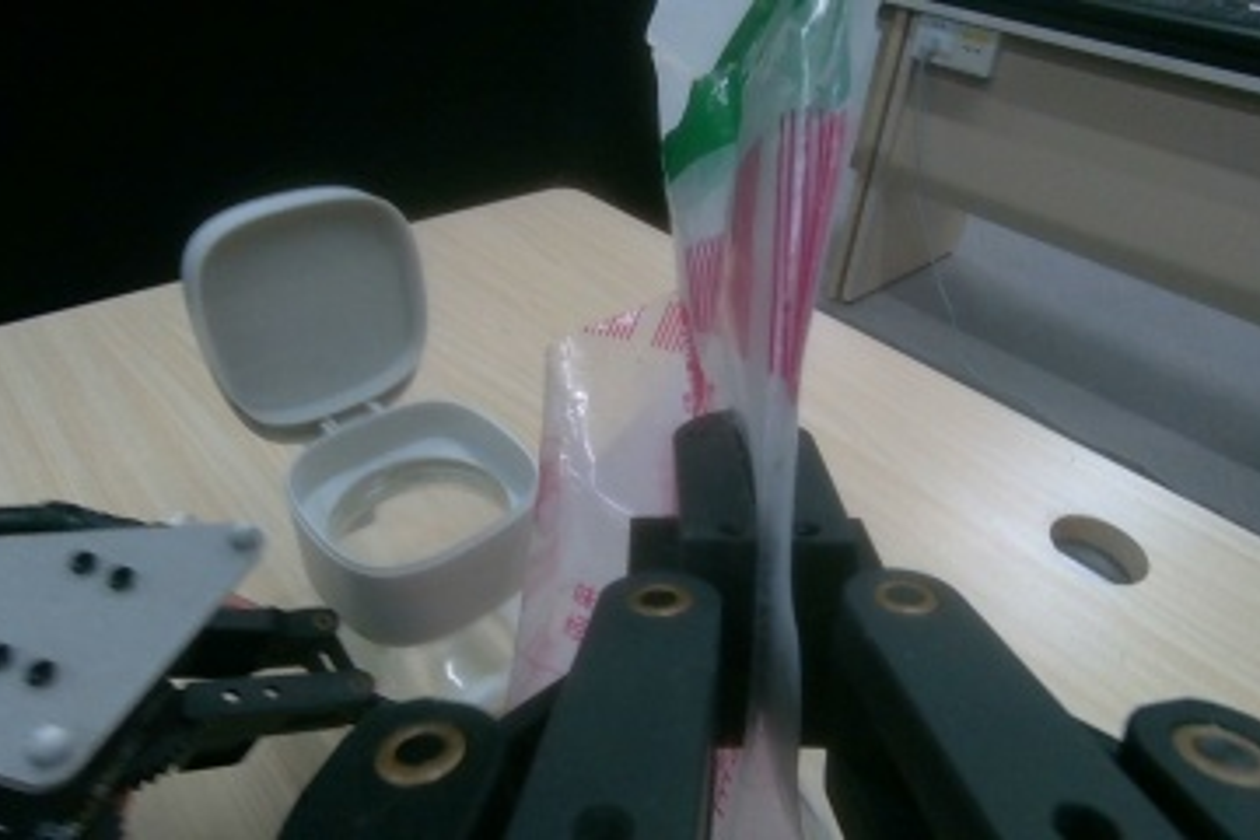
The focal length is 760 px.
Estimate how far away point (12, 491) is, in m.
0.363
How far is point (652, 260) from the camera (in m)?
0.616
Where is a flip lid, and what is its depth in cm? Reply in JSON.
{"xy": [302, 271], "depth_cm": 24.2}
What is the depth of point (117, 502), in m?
0.364
